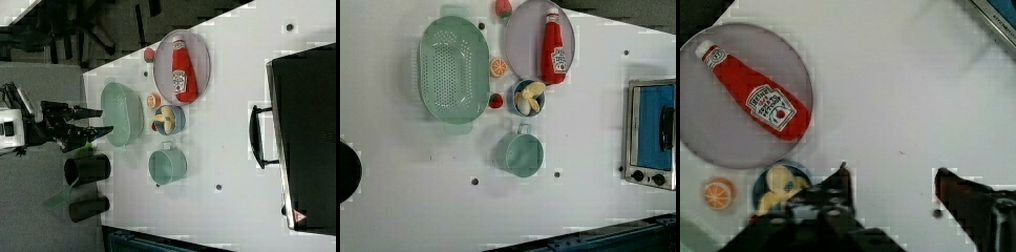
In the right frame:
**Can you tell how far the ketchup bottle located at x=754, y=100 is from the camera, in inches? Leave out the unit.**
20

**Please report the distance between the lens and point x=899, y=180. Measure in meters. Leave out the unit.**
0.58

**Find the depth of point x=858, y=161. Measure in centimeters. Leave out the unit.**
57

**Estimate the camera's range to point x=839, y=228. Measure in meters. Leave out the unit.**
0.10

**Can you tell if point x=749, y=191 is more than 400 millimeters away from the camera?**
Yep.

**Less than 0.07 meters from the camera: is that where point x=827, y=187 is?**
Nope.

